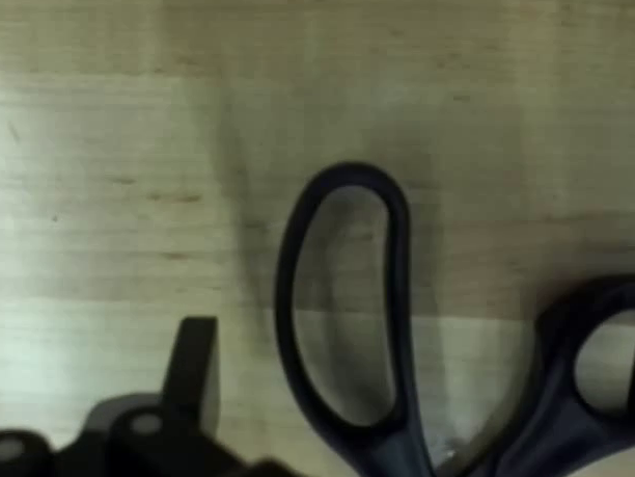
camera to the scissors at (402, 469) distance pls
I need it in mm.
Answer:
184 millimetres.
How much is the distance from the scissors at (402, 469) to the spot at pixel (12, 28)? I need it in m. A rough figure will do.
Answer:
0.14 metres.
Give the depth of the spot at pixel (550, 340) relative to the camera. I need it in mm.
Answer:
180 millimetres.
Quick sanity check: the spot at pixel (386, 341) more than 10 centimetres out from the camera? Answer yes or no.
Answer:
Yes.
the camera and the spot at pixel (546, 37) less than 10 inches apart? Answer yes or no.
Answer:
Yes.
